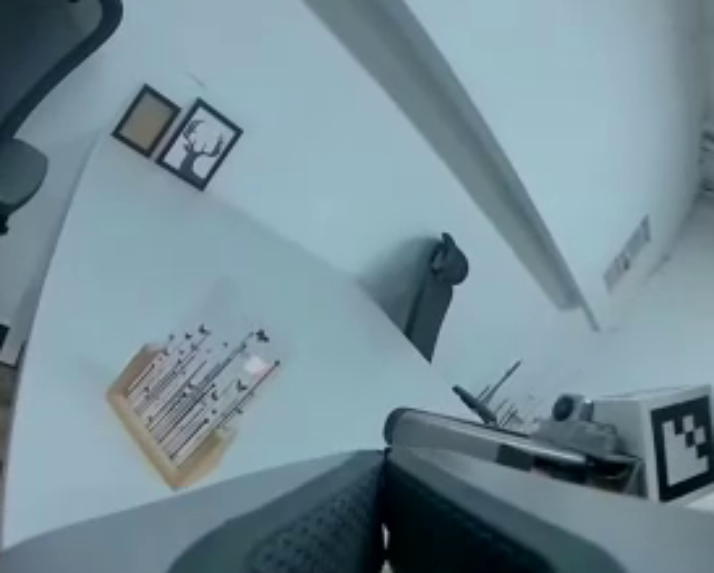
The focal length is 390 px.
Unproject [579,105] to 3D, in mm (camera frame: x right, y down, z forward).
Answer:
(901, -736, 1375)

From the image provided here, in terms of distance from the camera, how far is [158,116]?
34.81 inches

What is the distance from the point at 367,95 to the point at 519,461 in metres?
1.16

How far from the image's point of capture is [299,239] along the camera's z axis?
4.222 feet

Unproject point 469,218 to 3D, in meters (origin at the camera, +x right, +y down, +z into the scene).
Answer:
(0.480, -0.291, 1.627)

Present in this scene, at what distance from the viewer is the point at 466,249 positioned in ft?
5.66

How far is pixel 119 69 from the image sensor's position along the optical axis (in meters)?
0.78

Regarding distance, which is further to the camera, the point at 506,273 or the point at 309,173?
the point at 506,273

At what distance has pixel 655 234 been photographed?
2425 mm

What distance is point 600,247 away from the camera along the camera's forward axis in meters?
2.06

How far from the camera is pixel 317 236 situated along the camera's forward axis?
4.321 feet

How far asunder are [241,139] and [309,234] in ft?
1.27

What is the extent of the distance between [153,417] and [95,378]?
67 millimetres

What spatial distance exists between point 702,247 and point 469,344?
2259 mm

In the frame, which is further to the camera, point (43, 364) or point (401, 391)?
point (401, 391)

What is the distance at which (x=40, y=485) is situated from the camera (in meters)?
0.20

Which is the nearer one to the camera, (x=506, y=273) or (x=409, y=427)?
(x=409, y=427)

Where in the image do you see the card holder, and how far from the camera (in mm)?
(187, 399), 294 mm
